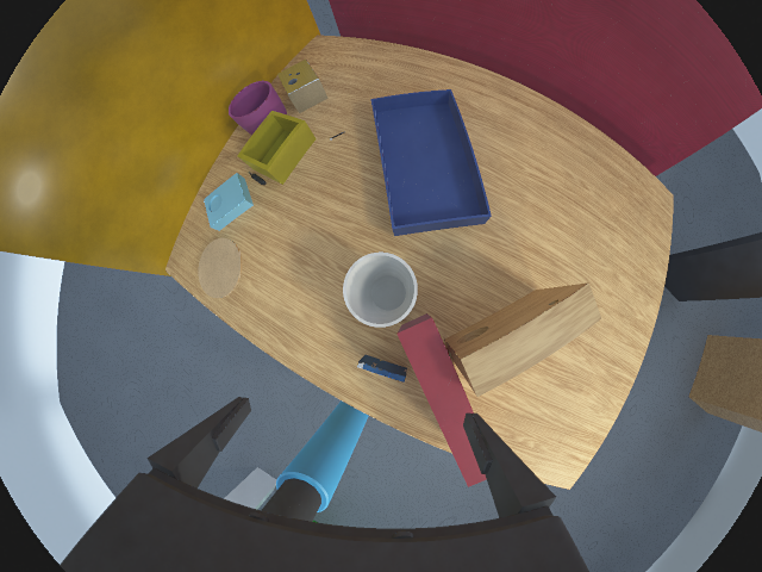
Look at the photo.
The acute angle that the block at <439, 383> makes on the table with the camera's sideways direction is 65 deg.
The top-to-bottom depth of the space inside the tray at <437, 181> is 31 mm.
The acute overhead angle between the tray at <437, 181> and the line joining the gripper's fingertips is 80 deg.
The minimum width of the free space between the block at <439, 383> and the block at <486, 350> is 6 mm.
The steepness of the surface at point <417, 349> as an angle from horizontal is 0 deg.
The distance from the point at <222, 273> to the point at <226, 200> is 114 mm.
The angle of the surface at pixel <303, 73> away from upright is 88 deg.
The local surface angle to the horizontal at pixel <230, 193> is 0 deg.
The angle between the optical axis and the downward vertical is 8 deg.
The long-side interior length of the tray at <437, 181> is 204 mm.
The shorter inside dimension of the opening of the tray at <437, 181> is 115 mm.
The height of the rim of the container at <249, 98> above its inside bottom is 61 mm.
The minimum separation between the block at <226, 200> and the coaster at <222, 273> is 14 mm.
